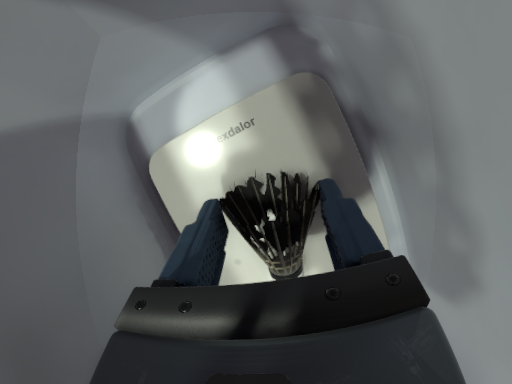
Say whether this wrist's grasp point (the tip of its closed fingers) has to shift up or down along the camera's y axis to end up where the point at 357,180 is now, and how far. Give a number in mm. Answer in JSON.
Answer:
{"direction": "up", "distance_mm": 19}

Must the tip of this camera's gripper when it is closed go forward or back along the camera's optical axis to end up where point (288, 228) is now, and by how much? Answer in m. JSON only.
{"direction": "back", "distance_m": 0.023}

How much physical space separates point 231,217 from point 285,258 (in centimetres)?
7.2

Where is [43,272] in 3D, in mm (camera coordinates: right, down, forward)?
(-127, 48, 89)

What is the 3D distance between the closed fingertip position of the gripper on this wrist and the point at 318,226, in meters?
0.06

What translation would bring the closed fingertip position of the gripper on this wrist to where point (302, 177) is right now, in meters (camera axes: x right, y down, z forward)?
(0.026, -0.022, 0.023)

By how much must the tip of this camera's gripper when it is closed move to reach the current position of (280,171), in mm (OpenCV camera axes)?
(9, -26, 24)

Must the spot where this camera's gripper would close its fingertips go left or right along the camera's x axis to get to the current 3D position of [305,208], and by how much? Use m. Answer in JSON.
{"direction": "right", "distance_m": 0.019}

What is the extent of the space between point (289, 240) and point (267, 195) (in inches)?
2.11

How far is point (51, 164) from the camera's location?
0.12 metres

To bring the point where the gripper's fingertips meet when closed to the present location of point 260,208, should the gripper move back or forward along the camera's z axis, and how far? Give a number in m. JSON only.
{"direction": "forward", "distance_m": 0.028}

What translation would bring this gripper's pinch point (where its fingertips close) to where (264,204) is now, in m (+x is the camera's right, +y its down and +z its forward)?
(-0.003, 0.000, 0.026)

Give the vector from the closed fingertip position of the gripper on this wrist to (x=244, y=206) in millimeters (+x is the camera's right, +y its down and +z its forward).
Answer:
(-19, 1, 19)

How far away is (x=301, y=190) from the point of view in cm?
17.9

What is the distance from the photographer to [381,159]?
0.18 meters

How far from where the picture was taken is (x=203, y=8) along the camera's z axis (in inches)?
4.44

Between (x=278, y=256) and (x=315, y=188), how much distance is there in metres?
0.07

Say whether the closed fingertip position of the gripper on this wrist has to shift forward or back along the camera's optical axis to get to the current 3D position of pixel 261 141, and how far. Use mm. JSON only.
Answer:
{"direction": "forward", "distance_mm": 21}

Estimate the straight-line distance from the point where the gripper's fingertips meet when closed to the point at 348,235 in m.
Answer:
0.07

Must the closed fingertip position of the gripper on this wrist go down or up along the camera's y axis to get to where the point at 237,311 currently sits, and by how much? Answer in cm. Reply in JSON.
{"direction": "down", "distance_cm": 2.3}
